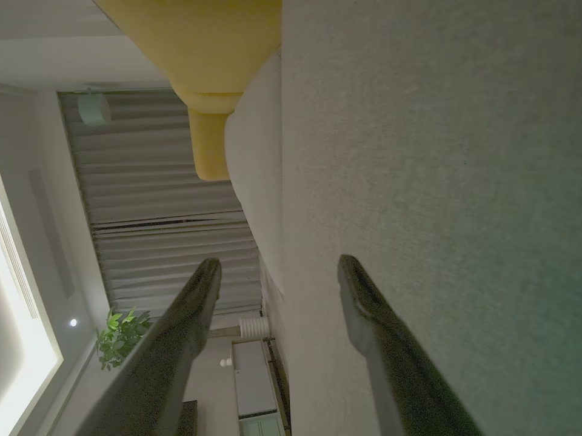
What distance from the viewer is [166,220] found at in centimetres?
364.7

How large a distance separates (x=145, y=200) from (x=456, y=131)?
389.3cm

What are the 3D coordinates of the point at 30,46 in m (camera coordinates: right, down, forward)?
(-1.399, -0.928, 1.542)

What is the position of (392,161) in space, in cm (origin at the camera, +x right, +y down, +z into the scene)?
(5.0, -2.7, 15.2)

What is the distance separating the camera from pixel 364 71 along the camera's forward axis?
17.3cm

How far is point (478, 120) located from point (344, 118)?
0.103m

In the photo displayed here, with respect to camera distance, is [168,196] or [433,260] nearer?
[433,260]

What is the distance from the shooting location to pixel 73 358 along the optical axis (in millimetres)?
3229

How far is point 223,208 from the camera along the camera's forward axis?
3.770 meters

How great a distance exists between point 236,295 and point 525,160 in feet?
13.899

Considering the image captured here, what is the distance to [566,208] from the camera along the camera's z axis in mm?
82

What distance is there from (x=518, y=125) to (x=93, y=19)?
77.58 inches

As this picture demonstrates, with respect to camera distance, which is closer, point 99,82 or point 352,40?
point 352,40

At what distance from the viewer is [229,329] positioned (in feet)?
11.416

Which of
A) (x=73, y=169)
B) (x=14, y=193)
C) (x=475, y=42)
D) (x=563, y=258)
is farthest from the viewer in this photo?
(x=73, y=169)

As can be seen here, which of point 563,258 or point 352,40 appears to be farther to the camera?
point 352,40

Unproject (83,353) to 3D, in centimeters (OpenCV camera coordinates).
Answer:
(-259.4, 169.2, 343.6)

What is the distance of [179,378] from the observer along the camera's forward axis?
2.65 inches

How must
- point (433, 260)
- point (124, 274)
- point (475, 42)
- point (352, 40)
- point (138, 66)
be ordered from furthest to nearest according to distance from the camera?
point (124, 274), point (138, 66), point (352, 40), point (433, 260), point (475, 42)

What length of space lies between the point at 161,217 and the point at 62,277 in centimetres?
132.0

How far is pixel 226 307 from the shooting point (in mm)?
4100

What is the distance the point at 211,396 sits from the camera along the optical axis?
2794mm

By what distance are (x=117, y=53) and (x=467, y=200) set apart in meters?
2.274
